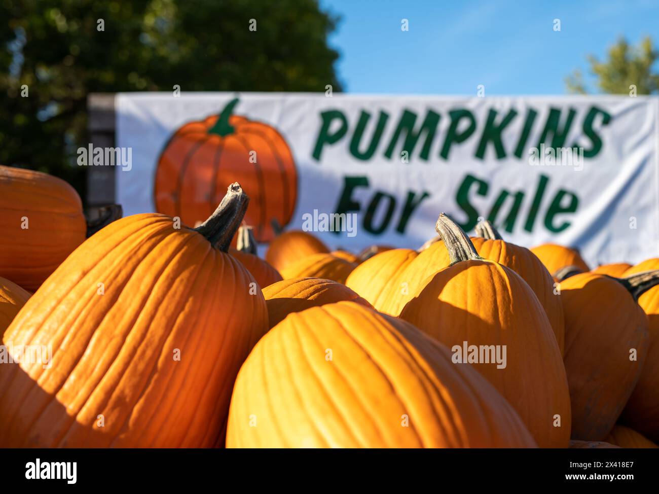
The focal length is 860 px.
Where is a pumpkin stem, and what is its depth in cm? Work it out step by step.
Position in the image: (225, 218)
Edges: (211, 243), (241, 188)
Apparent span = sqrt((241 - 211)**2 + (243 - 188)**2) = 63 px
Real span ~ 6.8 cm
Distance = focal length * real span / apparent span = 860 * 6.8 / 63 = 92.8 cm
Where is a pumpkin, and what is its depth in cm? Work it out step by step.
Position in the image: (364, 388)
Edges: (240, 375), (516, 415)
Apparent span = sqrt((516 - 240)**2 + (415 - 375)**2) = 279 px
Real span ~ 26.8 cm
Distance = focal length * real span / apparent span = 860 * 26.8 / 279 = 82.6 cm
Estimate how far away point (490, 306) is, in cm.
91.0
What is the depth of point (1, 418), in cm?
85.8
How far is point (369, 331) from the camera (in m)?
0.849
